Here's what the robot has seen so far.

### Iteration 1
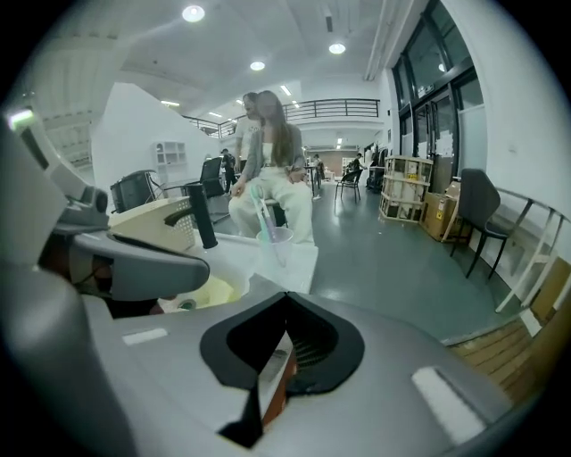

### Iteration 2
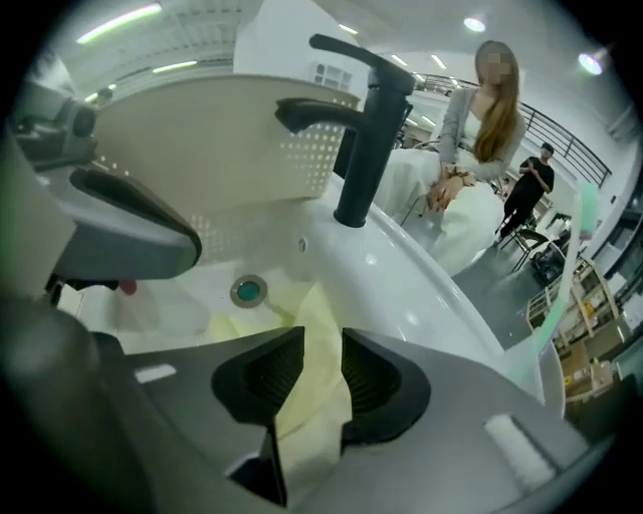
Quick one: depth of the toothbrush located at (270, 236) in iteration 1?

25.7 centimetres

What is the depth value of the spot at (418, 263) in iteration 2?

16.0 centimetres

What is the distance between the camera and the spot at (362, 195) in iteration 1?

309.0 centimetres

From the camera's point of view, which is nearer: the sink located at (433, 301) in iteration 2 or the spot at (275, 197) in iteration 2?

the sink located at (433, 301) in iteration 2

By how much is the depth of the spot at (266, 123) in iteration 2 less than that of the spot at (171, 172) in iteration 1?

269.1 centimetres

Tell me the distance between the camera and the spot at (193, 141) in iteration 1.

331.5 centimetres

